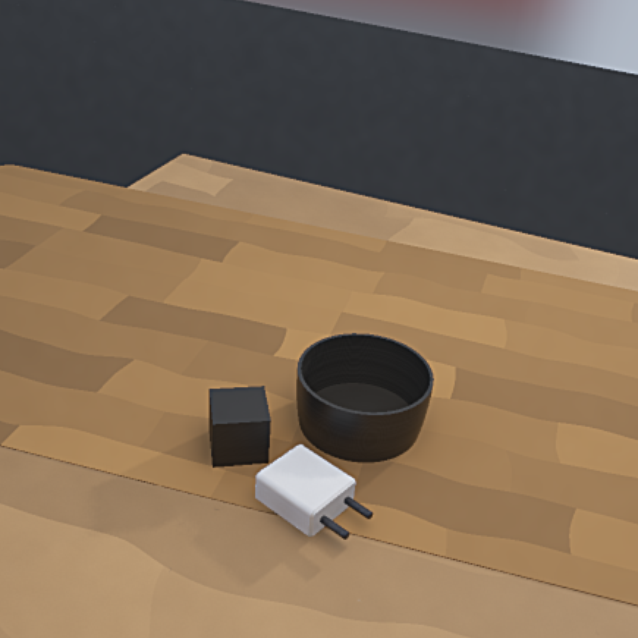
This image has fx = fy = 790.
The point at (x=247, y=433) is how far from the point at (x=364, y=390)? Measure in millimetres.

102

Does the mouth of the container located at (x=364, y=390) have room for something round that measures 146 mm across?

No

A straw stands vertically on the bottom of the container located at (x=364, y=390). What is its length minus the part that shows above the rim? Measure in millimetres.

36

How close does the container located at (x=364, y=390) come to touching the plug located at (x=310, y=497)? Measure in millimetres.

17

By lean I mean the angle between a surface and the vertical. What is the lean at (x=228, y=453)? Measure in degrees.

0

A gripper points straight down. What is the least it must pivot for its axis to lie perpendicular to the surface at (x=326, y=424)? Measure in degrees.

87

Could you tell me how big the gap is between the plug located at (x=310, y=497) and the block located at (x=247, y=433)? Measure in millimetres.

14

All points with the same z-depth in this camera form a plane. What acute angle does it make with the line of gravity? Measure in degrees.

32

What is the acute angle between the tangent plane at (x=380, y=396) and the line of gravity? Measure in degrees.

89

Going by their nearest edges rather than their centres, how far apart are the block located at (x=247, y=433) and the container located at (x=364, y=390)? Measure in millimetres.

19

